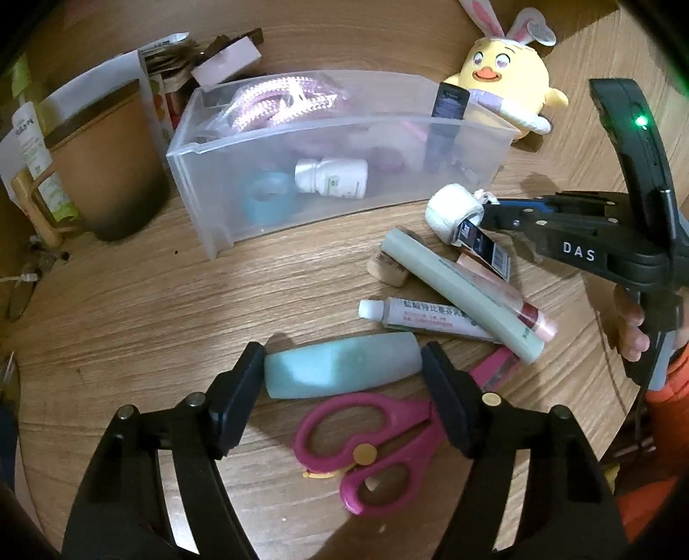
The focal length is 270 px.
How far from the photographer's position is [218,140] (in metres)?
0.10

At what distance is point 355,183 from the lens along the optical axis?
0.534 ft

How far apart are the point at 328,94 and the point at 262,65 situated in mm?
248

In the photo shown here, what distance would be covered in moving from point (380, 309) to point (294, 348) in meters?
0.05

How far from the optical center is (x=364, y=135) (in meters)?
0.13

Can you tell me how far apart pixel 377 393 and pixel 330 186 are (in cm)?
12.1

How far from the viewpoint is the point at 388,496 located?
0.285ft

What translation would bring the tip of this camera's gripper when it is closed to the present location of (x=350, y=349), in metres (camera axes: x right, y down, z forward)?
(0.003, -0.004, -0.016)

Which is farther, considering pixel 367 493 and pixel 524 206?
pixel 524 206

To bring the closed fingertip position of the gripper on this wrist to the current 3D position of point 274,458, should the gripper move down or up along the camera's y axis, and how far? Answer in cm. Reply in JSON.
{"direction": "down", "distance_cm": 4.5}

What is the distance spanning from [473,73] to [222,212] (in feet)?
1.28

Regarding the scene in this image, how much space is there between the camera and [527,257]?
17.7cm

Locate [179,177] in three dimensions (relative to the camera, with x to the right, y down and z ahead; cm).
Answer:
(-8.0, -5.0, 10.4)

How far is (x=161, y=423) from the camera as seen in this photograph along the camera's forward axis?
6.0cm

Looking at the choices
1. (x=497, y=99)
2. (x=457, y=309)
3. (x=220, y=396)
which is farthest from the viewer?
(x=497, y=99)

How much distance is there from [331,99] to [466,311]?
0.13 meters

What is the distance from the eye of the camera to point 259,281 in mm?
149

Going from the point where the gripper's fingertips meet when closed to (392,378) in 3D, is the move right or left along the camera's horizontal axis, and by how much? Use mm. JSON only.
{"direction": "right", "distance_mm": 22}

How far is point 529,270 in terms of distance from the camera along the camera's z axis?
16.9cm

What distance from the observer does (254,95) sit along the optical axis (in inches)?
4.16

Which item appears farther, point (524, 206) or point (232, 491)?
point (524, 206)

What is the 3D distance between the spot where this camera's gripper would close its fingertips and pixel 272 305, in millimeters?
45

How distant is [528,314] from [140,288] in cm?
23.8

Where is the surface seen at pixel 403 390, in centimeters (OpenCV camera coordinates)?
(2.8, 5.4, 11.7)

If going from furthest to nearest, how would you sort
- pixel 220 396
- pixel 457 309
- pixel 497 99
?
pixel 497 99 > pixel 457 309 > pixel 220 396

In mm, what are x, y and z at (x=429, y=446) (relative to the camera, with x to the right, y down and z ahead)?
(37, 73, 95)

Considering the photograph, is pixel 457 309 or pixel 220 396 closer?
pixel 220 396
